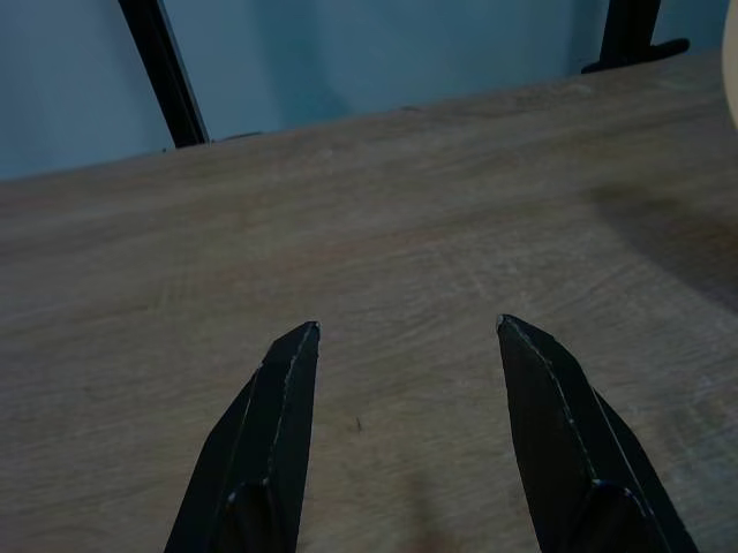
Q1. What distance separates the surface at column 226, row 315 from the camera? Reply in plain English.
A1. The distance from the camera to the surface at column 226, row 315 is 25.9 centimeters.

Q2. Depth estimate for the surface at column 44, row 372, please. Reply in plain English.
A2. The camera is separated from the surface at column 44, row 372 by 23.5 centimeters.

Q3. Range to the surface at column 716, row 515? Reply in plain English.
A3. From where the picture was taken, the surface at column 716, row 515 is about 15.7 centimeters away.

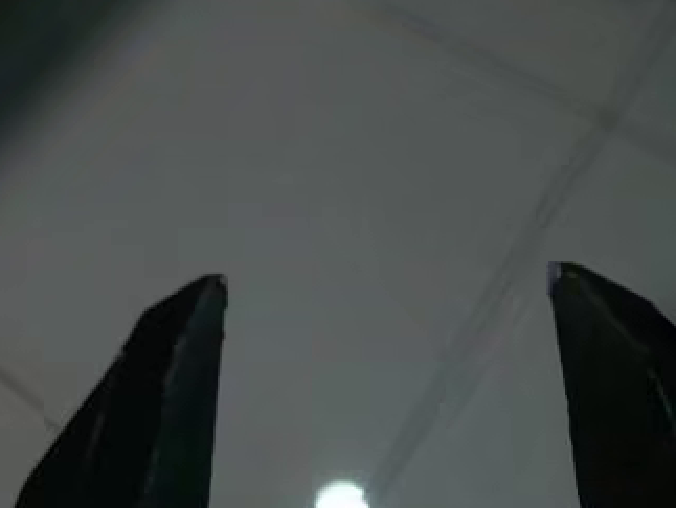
Q4. What distance separates the surface at column 30, row 124 from the camera? Reply in plain English.
A4. The distance from the camera to the surface at column 30, row 124 is 79.0 centimeters.

Q5. Depth estimate for the surface at column 407, row 358, please. Reply in plain English.
A5. The camera is separated from the surface at column 407, row 358 by 69.2 centimeters.

Q6. Range to the surface at column 222, row 122? Reply in plain English.
A6. From where the picture was taken, the surface at column 222, row 122 is about 78.2 centimeters away.

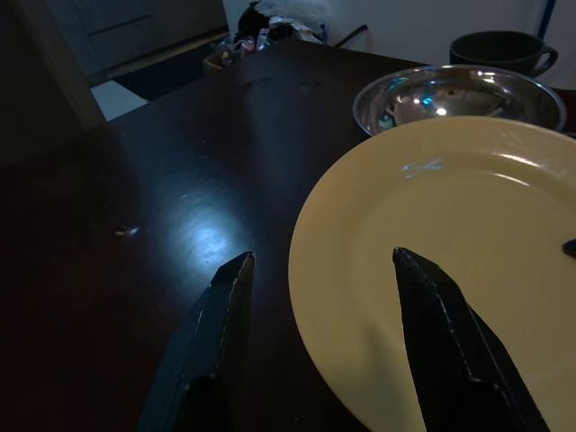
Q7. What distance separates the surface at column 523, row 176 from the camera? Reply in plain English.
A7. The distance from the camera to the surface at column 523, row 176 is 22.5 centimeters.

Q8. Depth estimate for the surface at column 65, row 208, please. Reply in plain English.
A8. The camera is separated from the surface at column 65, row 208 by 39.2 centimeters.

Q9. Range to the surface at column 535, row 103? Reply in plain English.
A9. From where the picture was taken, the surface at column 535, row 103 is about 30.0 centimeters away.

